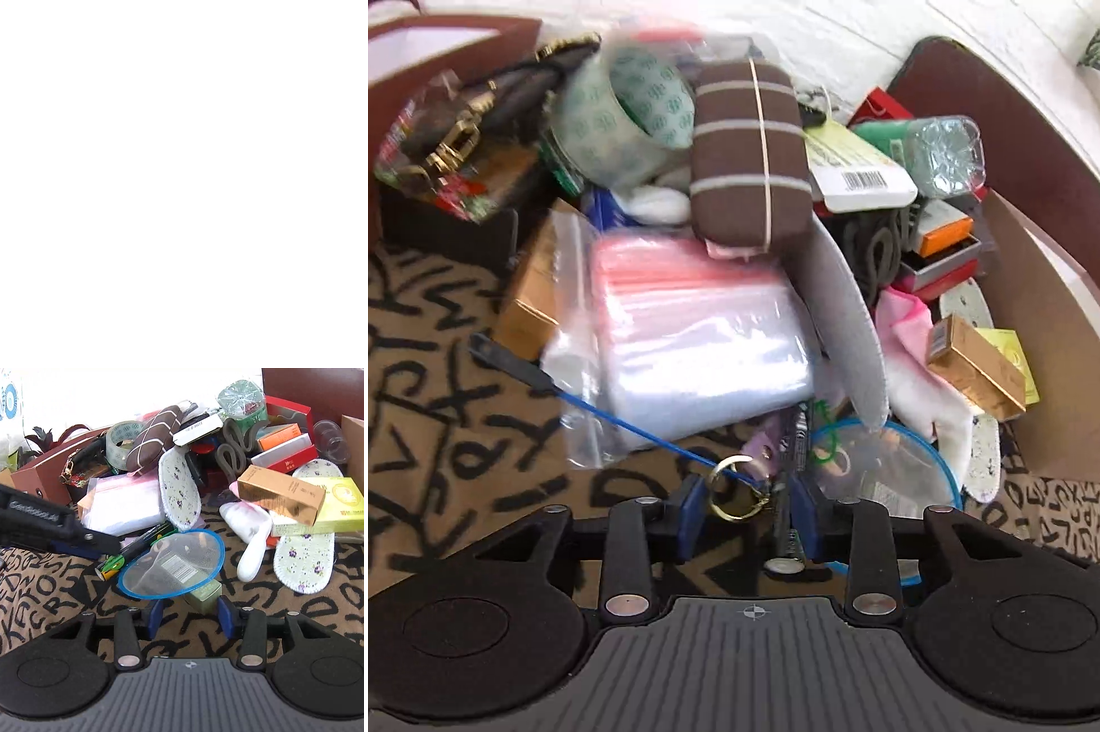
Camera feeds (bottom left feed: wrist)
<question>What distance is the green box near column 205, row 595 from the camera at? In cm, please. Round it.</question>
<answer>14cm</answer>
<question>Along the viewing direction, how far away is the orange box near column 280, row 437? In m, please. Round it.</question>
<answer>0.23m</answer>
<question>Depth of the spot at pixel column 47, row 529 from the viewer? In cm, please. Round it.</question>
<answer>11cm</answer>
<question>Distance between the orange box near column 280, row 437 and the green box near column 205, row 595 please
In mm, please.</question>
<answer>236mm</answer>
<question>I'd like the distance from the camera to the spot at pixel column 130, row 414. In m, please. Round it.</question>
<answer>0.48m</answer>
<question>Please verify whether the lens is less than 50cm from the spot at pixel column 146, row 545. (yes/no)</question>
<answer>Yes</answer>
